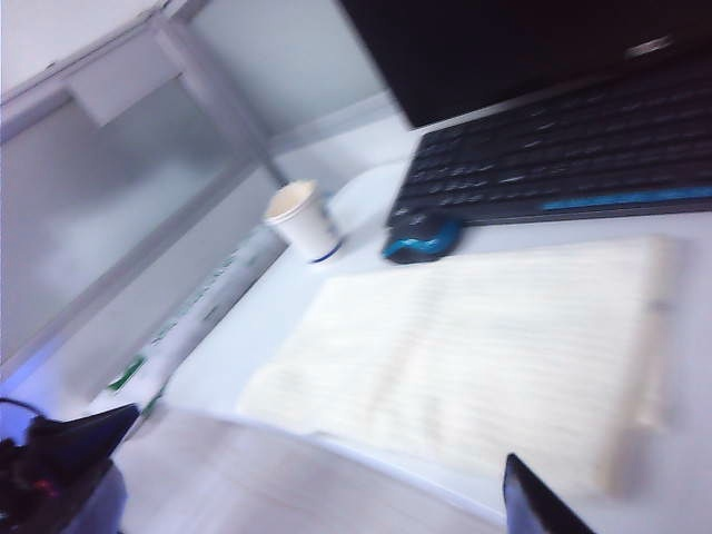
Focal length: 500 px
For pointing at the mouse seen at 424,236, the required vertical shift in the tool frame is down.
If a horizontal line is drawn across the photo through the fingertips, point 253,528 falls below it.
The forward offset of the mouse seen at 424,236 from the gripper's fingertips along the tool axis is 39 cm.
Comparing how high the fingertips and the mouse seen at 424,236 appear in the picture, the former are lower.
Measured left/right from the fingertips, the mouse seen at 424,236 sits 6 cm to the right.
